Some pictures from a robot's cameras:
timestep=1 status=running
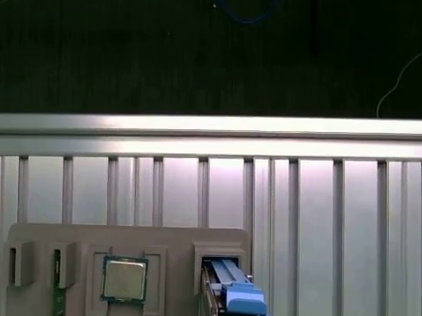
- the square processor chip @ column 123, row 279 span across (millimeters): 35
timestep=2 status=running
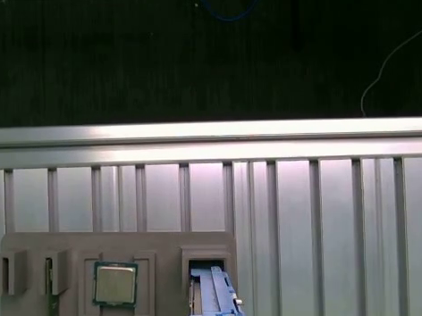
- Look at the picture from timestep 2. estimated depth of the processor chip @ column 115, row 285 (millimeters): 297
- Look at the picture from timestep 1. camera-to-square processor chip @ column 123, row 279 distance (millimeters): 286
